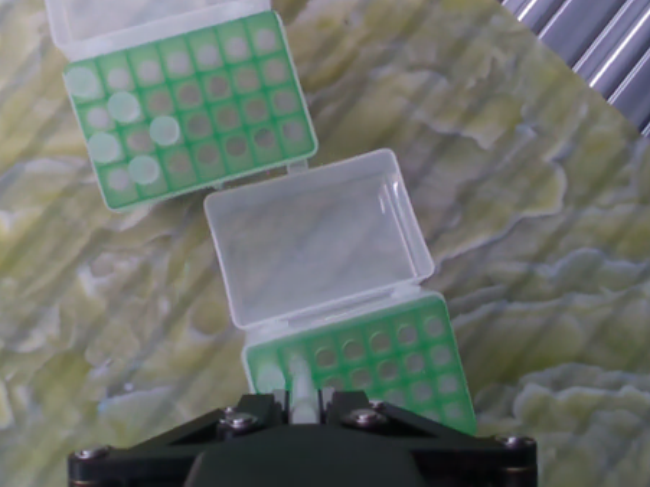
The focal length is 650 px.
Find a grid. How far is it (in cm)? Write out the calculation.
Pixel: (190, 110)
Opposite edges: (87, 139), (297, 82)
Apparent span = sqrt((297 - 87)^2 + (139 - 82)^2) = 218 px
True span: about 11.9 cm
Depth = focal length * true span / apparent span = 650 * 11.9 / 218 = 35.5 cm
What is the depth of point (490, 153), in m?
0.520
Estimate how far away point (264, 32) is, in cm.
36.4
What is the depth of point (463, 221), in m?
0.521
